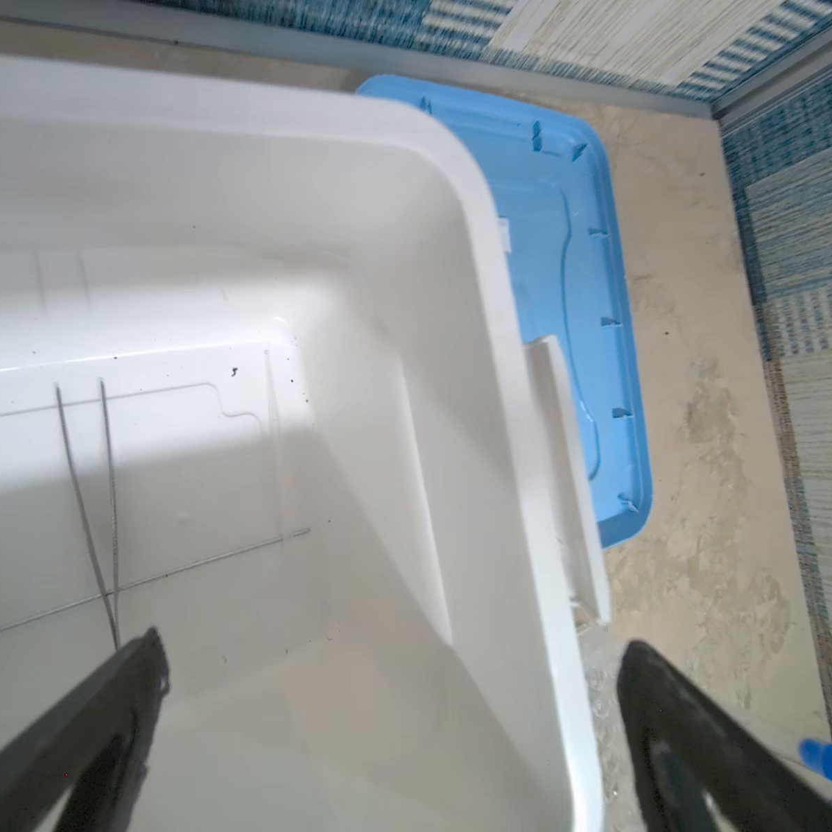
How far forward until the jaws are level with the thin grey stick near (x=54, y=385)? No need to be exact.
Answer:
6 inches or so.
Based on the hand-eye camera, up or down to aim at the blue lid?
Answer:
Up in the wrist-cam view.
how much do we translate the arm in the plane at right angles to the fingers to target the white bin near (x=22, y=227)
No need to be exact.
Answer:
Translate 4 inches left and 3 inches up.
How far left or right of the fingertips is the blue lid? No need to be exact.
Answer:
Probably 5 inches right.
